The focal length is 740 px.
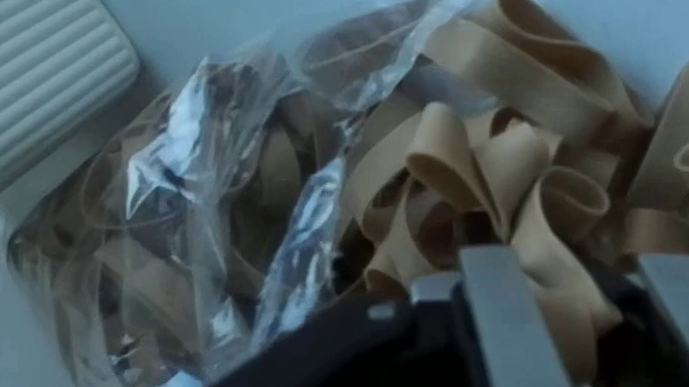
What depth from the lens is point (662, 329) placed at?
10.9 centimetres

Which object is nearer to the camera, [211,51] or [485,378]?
[485,378]

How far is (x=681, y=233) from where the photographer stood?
17.9 cm

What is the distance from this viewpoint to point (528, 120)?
6.66 inches

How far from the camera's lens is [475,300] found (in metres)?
0.117

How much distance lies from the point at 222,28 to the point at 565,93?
0.482 feet

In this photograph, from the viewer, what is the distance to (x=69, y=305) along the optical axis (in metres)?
0.279

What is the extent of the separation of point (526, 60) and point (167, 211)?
128mm

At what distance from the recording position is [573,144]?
0.168 meters

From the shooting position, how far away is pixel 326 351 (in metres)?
0.108

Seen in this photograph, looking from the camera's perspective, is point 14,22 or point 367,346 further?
point 14,22

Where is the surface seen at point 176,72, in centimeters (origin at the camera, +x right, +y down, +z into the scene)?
(-6.8, -4.9, 30.3)

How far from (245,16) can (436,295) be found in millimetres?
157

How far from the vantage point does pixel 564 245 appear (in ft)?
0.505

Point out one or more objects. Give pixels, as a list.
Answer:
- clear plastic bag [171,235]

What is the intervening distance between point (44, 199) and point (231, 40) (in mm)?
111

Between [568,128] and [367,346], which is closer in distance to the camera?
[367,346]

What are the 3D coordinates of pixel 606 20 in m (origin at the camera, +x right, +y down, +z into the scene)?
(0.067, -0.044, 0.184)
